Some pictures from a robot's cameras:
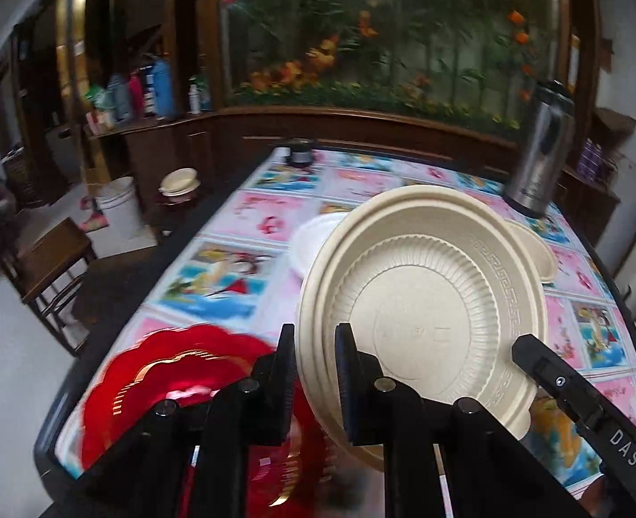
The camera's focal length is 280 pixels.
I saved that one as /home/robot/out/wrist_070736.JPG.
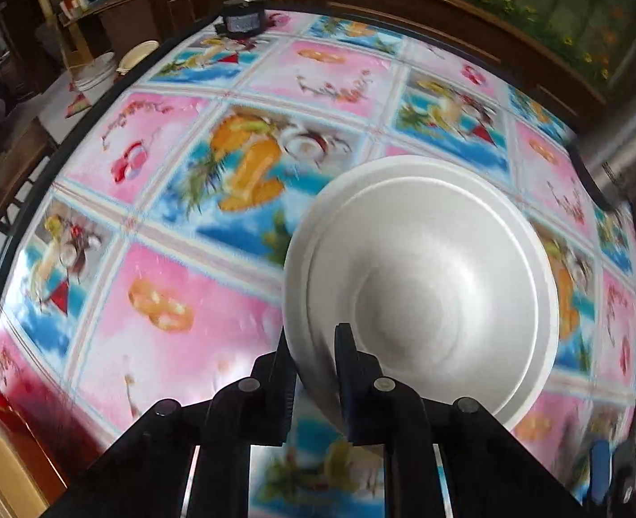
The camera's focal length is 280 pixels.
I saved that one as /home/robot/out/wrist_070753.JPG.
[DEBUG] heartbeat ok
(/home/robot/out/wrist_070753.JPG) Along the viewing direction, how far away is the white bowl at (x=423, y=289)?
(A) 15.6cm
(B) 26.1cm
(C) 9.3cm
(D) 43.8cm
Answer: A
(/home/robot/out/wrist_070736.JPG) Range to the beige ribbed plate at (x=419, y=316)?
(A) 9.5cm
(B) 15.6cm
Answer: B
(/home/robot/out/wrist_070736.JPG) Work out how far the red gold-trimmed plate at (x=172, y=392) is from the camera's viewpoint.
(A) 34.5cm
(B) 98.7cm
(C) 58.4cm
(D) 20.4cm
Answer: D
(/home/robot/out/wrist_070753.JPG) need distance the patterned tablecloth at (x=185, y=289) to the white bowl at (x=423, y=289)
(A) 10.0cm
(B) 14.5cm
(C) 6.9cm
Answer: B
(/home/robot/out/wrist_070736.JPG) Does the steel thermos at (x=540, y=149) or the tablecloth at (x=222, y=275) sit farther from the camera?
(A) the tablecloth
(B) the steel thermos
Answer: B
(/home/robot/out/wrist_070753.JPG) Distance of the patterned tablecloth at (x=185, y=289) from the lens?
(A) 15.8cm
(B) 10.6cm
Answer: A
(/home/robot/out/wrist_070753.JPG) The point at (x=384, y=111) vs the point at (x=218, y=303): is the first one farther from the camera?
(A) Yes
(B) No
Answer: A
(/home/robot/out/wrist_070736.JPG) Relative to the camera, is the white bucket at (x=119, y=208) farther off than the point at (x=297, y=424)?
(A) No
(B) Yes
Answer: B
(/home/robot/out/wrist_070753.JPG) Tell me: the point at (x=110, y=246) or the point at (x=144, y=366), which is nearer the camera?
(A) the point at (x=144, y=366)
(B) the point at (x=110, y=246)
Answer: A
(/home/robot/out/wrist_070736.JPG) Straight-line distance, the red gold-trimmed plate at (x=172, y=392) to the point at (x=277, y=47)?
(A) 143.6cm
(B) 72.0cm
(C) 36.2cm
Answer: A
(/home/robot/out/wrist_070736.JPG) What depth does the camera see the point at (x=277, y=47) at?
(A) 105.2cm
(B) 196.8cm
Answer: A
